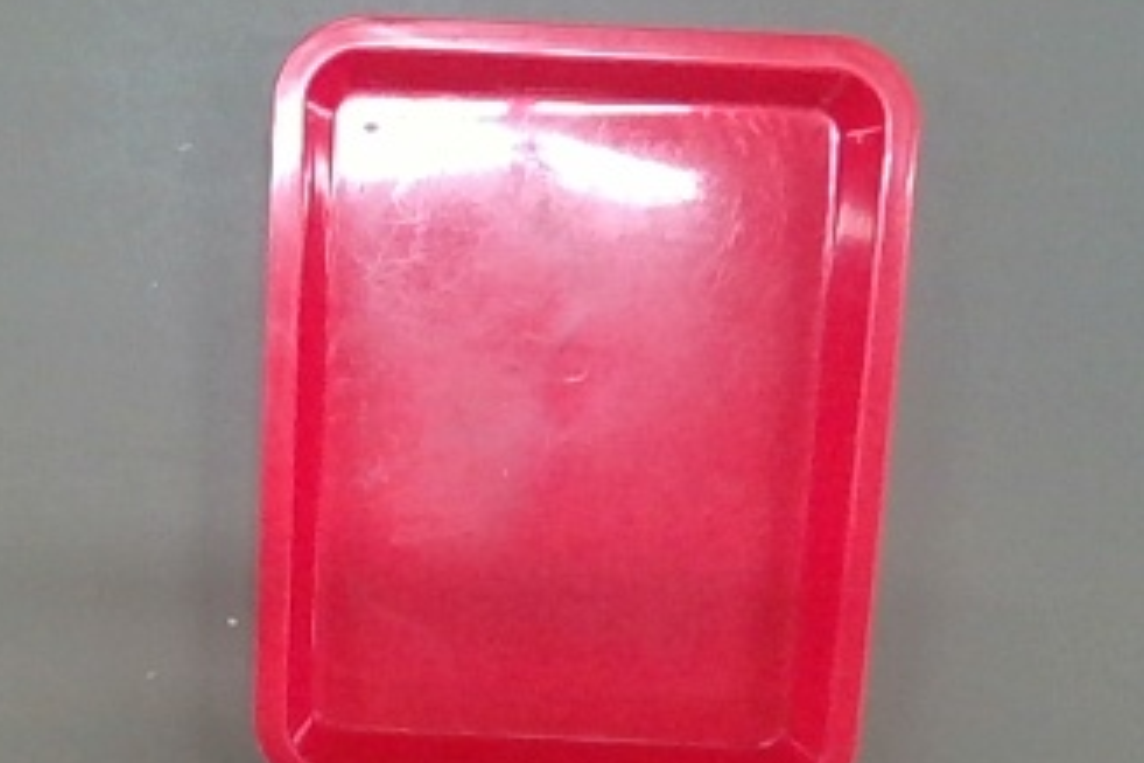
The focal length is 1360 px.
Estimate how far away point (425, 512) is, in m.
0.609
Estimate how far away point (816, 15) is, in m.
0.571
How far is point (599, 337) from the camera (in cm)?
59.3
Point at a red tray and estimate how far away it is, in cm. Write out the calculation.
Location: (589, 274)
Endpoints: (265, 405), (888, 432)
Apparent span = √((888 - 265)² + (432 - 405)²) = 624 px
True span ≈ 26.0 cm
Distance from the camera = focal length · true span / apparent span = 1360 · 26.0 / 624 = 56.7 cm
